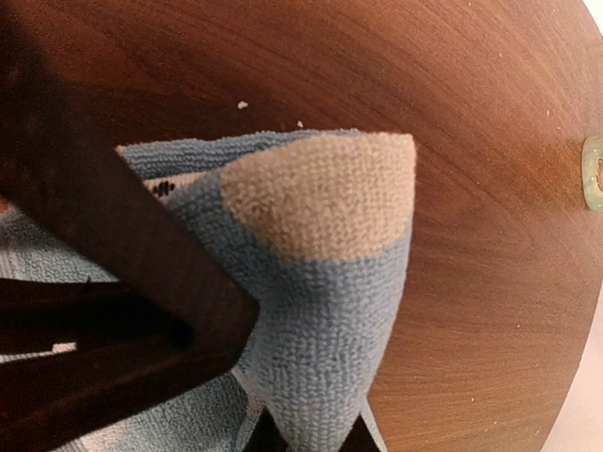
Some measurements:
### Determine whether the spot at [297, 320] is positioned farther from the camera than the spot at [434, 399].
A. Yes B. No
B.

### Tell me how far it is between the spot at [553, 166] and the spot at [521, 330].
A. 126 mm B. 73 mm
A.

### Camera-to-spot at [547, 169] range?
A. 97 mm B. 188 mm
B.

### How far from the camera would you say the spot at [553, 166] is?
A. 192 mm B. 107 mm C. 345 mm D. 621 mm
A.

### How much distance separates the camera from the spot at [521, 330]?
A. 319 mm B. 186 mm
B.

